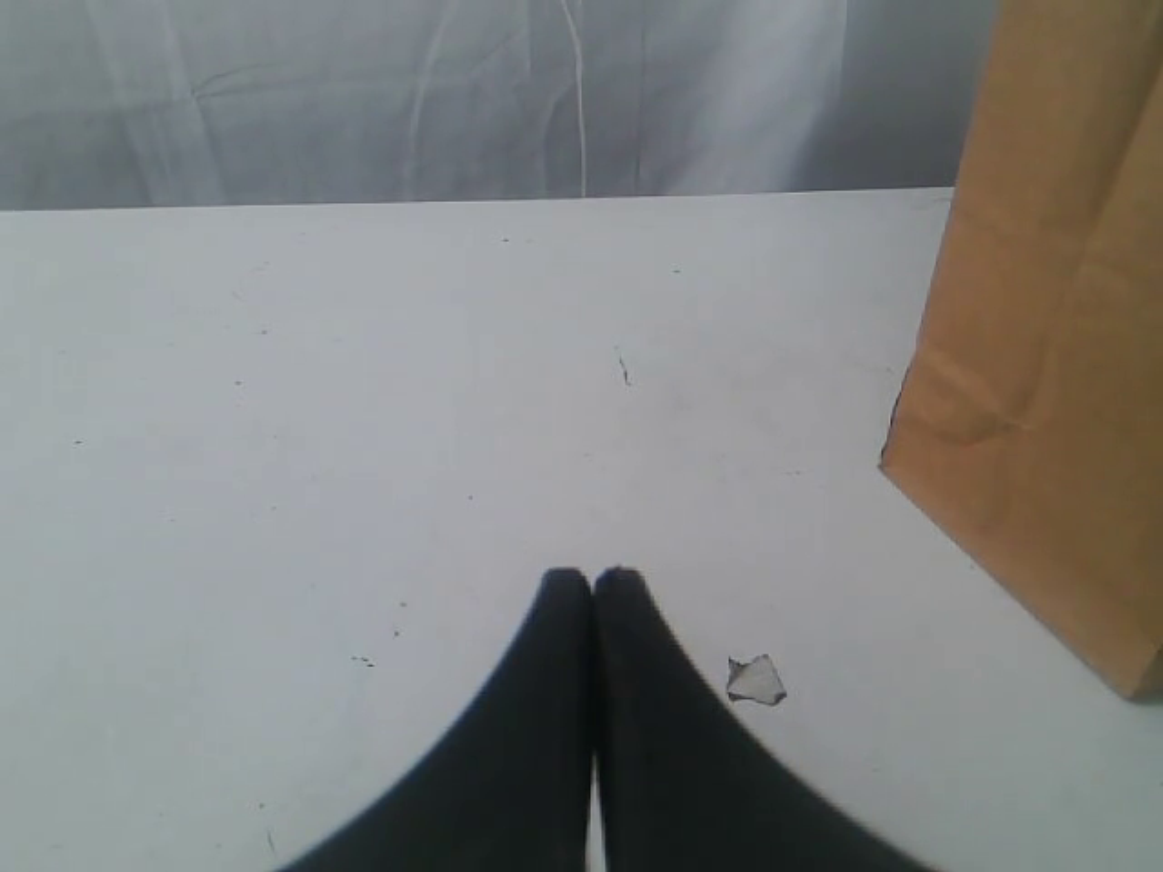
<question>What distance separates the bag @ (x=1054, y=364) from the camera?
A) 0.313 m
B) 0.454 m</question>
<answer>A)</answer>
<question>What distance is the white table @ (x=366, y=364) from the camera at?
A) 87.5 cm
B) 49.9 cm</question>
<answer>B)</answer>
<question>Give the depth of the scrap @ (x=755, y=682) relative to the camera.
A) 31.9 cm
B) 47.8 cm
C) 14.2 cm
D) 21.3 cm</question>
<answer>A)</answer>
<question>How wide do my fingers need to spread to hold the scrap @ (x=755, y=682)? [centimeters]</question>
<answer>1.9 cm</answer>
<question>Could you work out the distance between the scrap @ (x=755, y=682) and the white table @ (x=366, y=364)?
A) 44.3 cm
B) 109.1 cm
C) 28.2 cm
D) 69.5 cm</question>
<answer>C)</answer>
